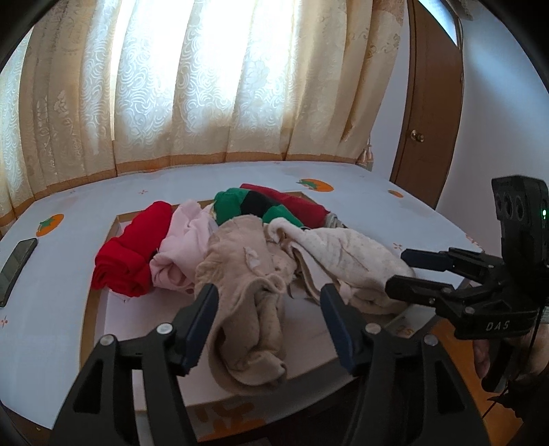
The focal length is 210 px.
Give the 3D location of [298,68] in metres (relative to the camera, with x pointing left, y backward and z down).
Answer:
(-0.084, -0.449, -0.459)

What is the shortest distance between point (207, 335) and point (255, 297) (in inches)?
1.92

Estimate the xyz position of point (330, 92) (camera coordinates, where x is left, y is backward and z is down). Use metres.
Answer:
(-0.183, -0.501, -0.417)

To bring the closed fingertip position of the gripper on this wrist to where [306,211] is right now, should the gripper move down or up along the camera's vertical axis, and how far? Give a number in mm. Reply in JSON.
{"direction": "up", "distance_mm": 62}

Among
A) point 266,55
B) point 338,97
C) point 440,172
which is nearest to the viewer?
point 266,55

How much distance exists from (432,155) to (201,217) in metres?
1.416

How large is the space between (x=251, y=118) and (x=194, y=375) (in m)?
0.555

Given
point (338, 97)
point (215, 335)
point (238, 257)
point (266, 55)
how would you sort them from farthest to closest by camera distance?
point (338, 97) → point (266, 55) → point (238, 257) → point (215, 335)

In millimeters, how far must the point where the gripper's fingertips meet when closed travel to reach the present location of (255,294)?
9

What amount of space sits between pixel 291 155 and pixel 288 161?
23 mm

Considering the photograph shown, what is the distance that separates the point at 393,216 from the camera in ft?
1.230

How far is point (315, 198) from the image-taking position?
0.405 metres

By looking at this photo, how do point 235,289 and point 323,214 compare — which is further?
point 323,214

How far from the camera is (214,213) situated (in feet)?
0.781

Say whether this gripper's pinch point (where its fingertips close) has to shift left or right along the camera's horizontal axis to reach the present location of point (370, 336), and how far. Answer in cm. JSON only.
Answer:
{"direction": "right", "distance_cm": 3.9}

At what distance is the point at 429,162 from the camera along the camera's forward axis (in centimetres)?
97.9

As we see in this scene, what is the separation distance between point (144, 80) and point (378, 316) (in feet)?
1.986

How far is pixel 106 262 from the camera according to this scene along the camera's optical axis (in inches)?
5.49

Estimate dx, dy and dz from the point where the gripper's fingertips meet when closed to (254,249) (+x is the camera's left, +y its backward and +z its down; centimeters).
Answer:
(1.0, -2.5, -2.3)

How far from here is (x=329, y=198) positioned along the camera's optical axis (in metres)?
0.414

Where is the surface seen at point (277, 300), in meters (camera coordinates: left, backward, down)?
(-0.006, -0.138, 0.045)

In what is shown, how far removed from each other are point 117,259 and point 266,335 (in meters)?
0.134

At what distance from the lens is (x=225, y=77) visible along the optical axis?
1.316 feet

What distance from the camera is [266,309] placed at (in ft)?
0.427

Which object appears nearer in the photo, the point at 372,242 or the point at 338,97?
the point at 372,242

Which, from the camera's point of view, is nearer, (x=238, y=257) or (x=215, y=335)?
(x=215, y=335)

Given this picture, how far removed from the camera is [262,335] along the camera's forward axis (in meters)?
0.117
